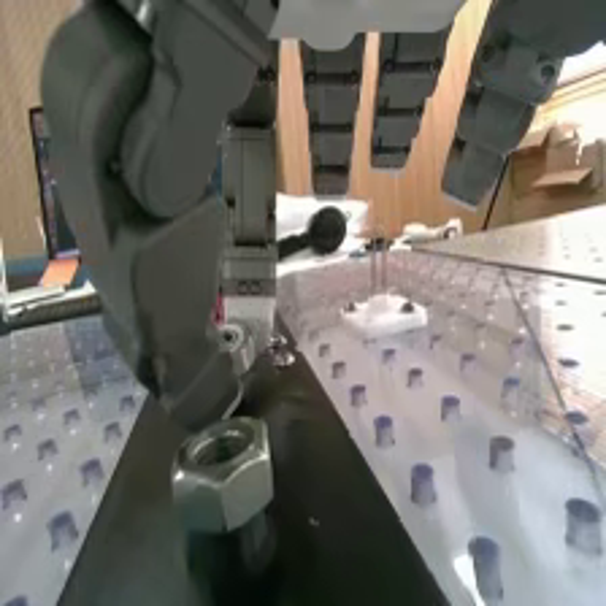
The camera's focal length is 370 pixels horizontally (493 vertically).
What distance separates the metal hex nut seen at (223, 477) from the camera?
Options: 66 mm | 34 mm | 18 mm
66 mm
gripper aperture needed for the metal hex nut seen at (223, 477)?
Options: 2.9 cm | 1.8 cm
1.8 cm
